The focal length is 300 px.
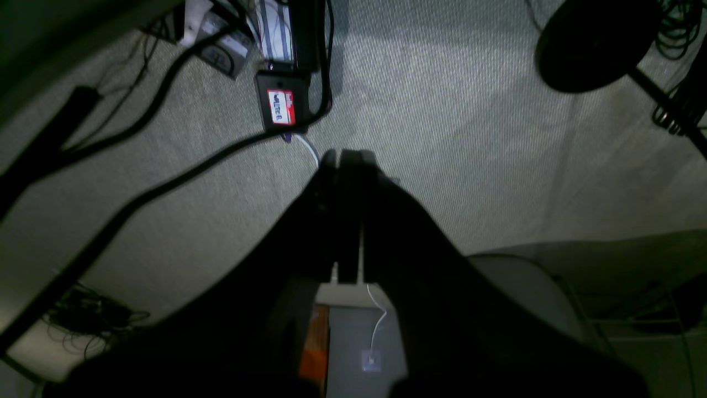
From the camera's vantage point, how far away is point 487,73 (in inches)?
23.69

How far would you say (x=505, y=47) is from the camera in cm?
56.7

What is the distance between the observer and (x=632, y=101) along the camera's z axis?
2.150 feet

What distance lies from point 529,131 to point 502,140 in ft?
0.199

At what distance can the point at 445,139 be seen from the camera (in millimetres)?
717

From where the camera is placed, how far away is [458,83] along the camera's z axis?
2.022 feet

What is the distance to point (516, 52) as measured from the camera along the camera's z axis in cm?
57.4

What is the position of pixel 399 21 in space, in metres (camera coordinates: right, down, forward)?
(0.080, -0.313, 0.533)

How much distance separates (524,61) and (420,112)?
0.709 feet

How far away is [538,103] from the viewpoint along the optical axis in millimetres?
653

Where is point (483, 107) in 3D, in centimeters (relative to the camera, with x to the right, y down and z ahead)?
(28.0, -20.0, 65.7)

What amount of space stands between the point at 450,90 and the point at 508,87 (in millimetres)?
120

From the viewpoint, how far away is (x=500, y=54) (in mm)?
577

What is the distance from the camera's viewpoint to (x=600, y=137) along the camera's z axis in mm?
721

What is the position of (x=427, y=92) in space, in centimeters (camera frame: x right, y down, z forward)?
(15.3, -22.3, 63.2)
